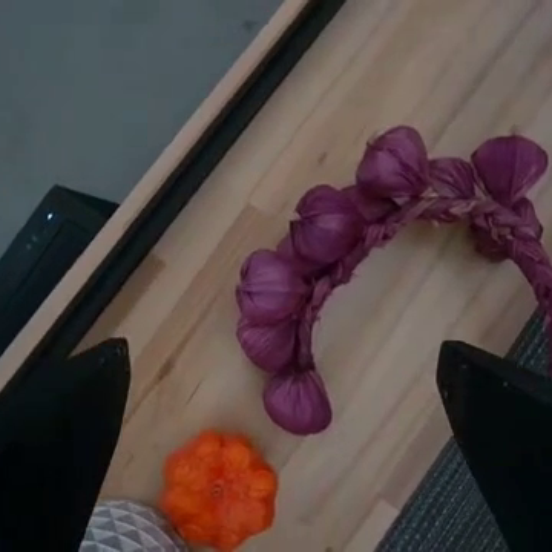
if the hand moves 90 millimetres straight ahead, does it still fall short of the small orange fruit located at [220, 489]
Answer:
yes
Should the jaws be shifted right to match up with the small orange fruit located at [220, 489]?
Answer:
no
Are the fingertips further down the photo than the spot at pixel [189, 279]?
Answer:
yes
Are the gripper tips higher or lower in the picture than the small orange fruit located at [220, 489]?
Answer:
higher
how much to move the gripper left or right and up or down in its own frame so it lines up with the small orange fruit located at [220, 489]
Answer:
left: 29 millimetres, then down: 175 millimetres
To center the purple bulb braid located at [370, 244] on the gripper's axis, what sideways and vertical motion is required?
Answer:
right: 70 millimetres, then down: 35 millimetres
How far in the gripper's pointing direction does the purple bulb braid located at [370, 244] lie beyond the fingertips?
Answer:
224 millimetres
